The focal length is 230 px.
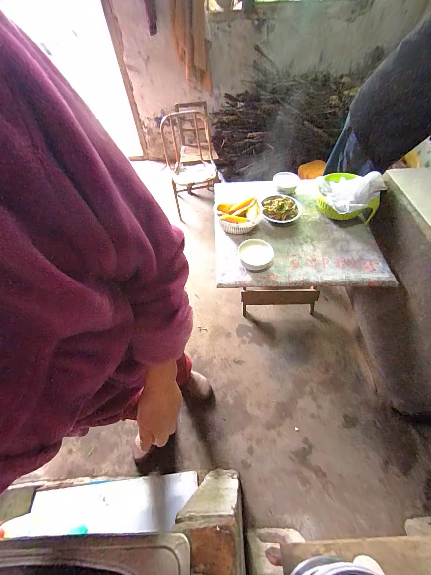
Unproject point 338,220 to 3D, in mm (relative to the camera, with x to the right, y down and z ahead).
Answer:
(542, -295, 1012)

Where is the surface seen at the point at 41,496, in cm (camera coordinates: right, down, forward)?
(-63.7, 76.6, 84.2)

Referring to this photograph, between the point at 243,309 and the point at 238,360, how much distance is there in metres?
0.297

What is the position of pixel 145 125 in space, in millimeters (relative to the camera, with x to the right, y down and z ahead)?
(-636, -1471, 2078)

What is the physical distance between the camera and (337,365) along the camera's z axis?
1207 millimetres

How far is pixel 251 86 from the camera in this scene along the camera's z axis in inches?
71.79

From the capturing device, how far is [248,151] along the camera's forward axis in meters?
1.783

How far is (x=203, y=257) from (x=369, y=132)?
1.151 m

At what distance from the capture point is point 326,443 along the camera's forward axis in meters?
1.026

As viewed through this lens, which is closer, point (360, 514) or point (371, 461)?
point (360, 514)

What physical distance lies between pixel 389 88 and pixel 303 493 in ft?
5.728

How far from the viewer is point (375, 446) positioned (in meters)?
1.034

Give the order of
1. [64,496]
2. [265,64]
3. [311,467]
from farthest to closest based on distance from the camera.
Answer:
[265,64] > [311,467] > [64,496]

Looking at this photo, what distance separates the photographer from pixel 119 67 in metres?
1.850

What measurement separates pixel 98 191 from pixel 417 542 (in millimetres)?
934

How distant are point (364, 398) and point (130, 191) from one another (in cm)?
135.2

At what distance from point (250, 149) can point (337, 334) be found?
1472 millimetres

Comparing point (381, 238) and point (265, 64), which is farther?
point (265, 64)

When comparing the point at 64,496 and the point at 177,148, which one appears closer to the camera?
the point at 64,496

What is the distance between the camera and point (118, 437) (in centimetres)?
104.7

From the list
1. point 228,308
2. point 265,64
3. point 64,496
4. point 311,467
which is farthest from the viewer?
point 265,64

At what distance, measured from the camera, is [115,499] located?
83.6cm

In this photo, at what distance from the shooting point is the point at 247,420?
3.517 ft
